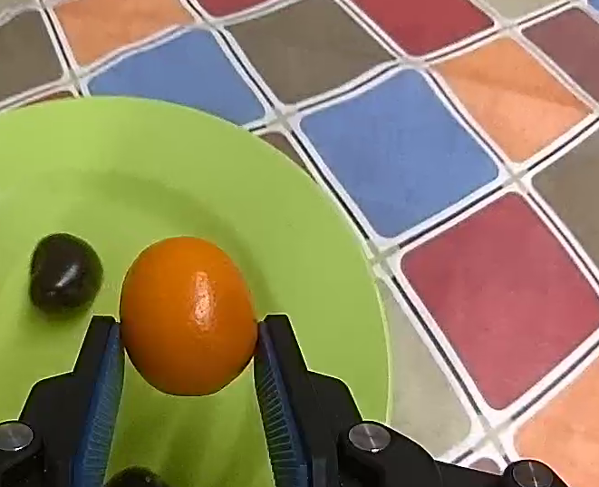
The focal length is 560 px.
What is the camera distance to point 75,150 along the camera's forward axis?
209 millimetres

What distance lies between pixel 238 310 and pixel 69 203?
0.12 meters

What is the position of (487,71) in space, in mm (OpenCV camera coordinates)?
(99, -84, 265)

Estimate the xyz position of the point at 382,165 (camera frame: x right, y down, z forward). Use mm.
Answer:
(35, -32, 231)

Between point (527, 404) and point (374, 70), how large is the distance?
166mm

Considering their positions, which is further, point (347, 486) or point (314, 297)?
point (314, 297)

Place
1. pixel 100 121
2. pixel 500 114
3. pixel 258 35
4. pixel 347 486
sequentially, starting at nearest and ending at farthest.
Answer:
pixel 347 486, pixel 100 121, pixel 500 114, pixel 258 35

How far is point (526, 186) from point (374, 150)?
0.07m

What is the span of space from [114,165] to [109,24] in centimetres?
11.3

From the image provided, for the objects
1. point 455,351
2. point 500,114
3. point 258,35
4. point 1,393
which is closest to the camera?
point 1,393

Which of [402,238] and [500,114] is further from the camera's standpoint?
[500,114]

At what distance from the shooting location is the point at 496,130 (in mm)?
245

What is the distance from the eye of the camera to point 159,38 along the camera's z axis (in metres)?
0.27

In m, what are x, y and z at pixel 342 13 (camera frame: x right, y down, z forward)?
(0.026, -0.122, 0.283)

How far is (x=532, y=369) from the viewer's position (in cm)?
18.9

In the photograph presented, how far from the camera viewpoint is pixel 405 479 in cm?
7.6

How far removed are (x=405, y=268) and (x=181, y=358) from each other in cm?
11.7

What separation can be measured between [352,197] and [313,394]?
0.438 ft

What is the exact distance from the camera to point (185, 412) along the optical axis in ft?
0.56

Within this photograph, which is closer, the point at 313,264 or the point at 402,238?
the point at 313,264

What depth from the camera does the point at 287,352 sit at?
4.30 inches

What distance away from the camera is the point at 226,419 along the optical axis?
0.556 feet

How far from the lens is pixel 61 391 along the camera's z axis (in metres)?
0.09
